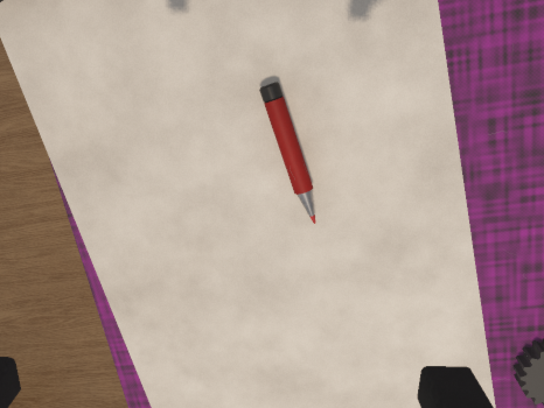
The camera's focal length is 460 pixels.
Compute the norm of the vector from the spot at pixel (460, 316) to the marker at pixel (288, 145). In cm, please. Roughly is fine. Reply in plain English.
The real-world distance between the spot at pixel (460, 316) and the marker at pixel (288, 145) is approximately 17cm.

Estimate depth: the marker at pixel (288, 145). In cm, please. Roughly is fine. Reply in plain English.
The marker at pixel (288, 145) appears at a camera distance of 29cm.

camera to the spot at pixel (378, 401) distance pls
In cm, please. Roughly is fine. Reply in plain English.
Relative to the camera, the spot at pixel (378, 401) sits at a depth of 36cm.

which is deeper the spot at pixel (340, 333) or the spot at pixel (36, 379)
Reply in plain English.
When the spot at pixel (340, 333) and the spot at pixel (36, 379) are compared by camera distance, the farther is the spot at pixel (36, 379).

